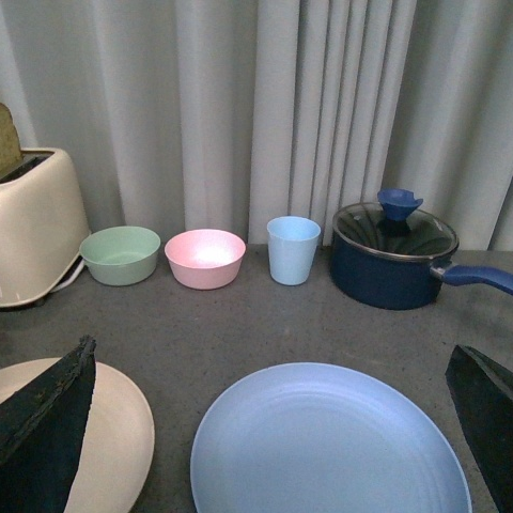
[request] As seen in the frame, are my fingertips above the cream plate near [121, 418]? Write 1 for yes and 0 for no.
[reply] 1
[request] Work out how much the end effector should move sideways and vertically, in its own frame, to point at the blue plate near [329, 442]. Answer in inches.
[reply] right by 3.2 inches; down by 10.7 inches
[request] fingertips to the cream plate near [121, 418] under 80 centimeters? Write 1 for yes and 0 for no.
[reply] 1
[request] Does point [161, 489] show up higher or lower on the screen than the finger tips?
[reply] lower
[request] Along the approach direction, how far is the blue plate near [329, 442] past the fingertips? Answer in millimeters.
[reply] approximately 180 millimeters
